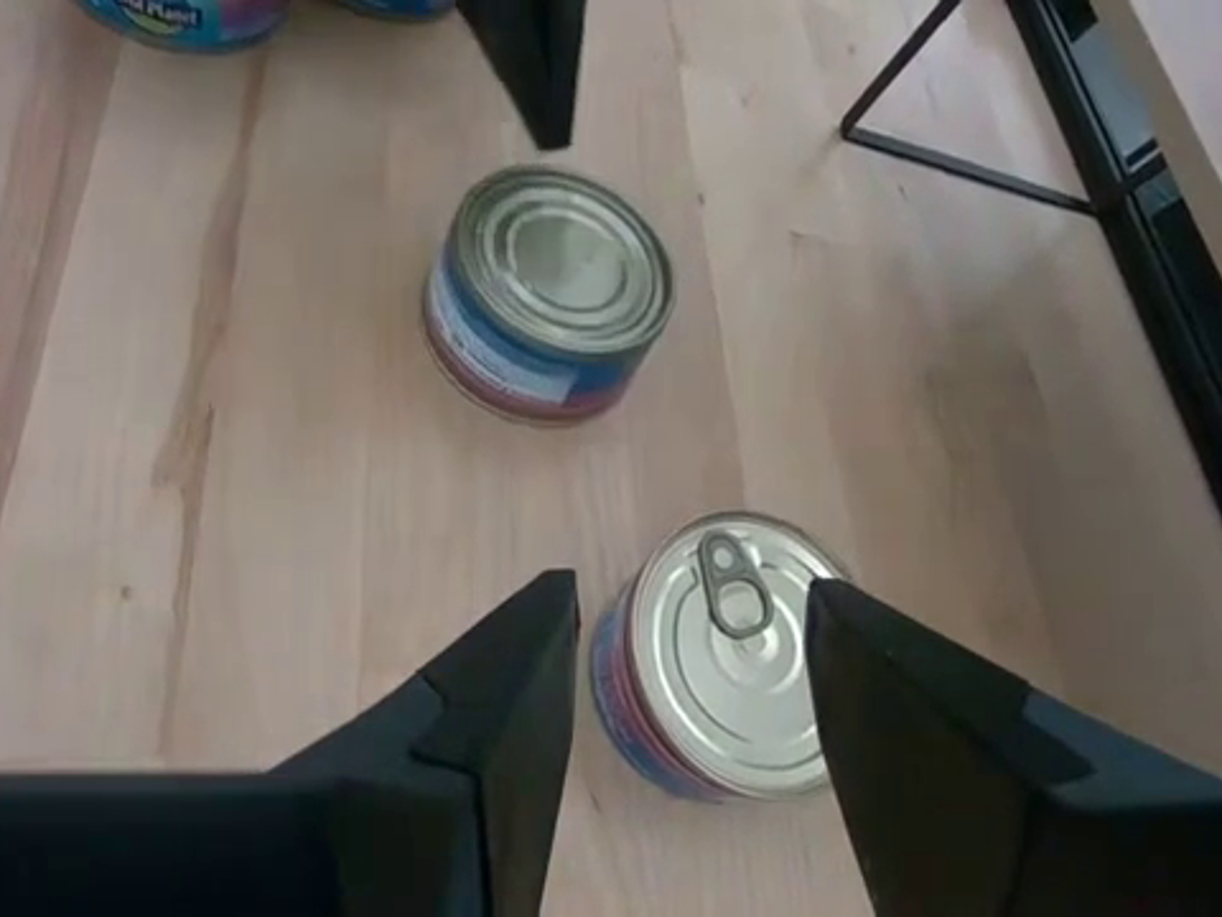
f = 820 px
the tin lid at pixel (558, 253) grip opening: 76 mm
